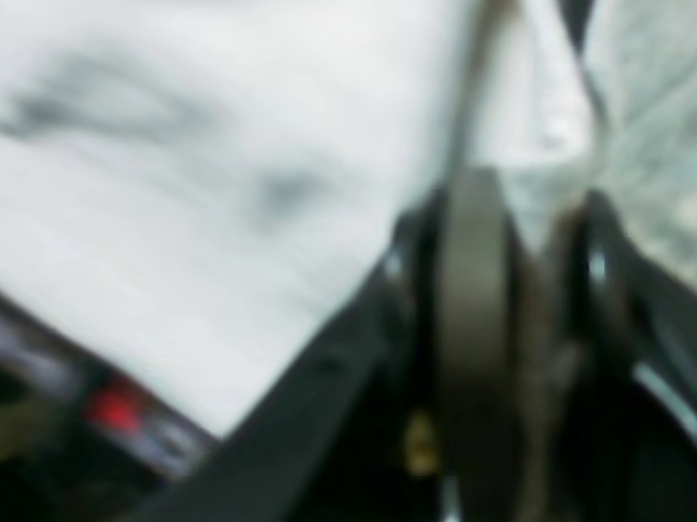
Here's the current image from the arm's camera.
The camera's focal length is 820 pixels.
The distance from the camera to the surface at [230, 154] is 27.7 centimetres.
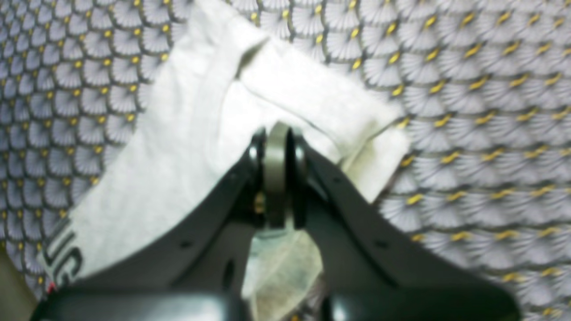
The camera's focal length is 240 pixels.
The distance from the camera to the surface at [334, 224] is 7.4 centimetres.
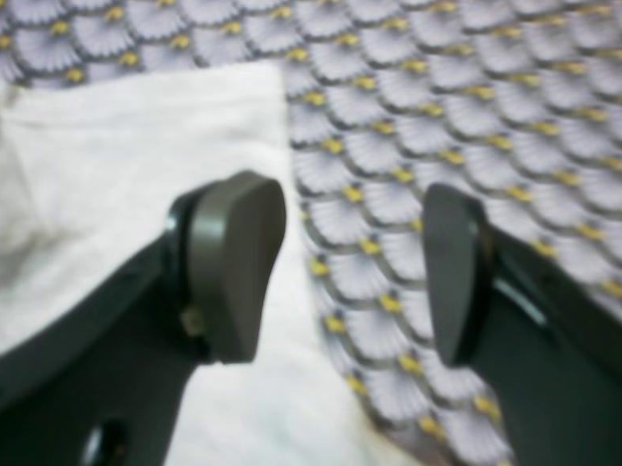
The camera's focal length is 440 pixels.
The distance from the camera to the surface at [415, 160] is 22.0 centimetres.
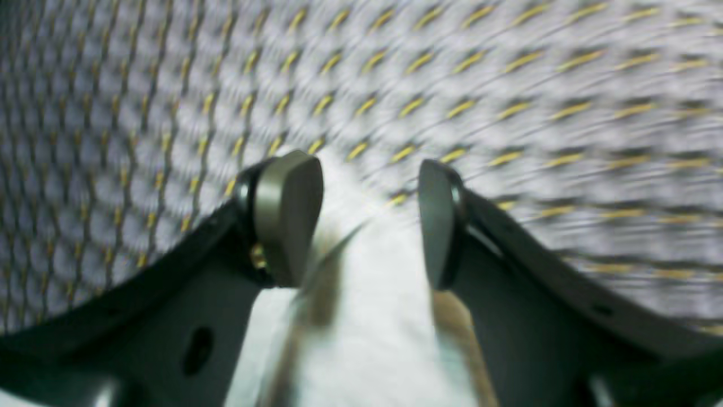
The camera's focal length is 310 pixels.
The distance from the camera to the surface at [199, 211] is 20.1 centimetres.
